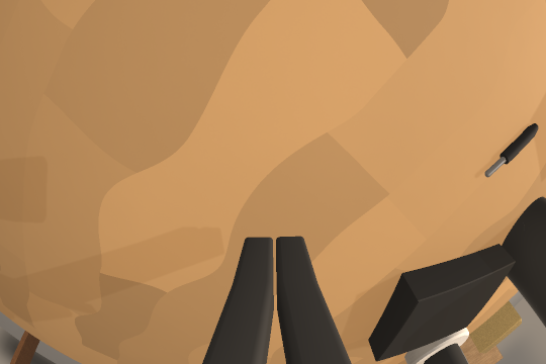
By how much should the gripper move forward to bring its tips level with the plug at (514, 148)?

1in

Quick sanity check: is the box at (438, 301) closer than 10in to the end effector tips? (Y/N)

Y

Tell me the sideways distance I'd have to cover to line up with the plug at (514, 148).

right 6in

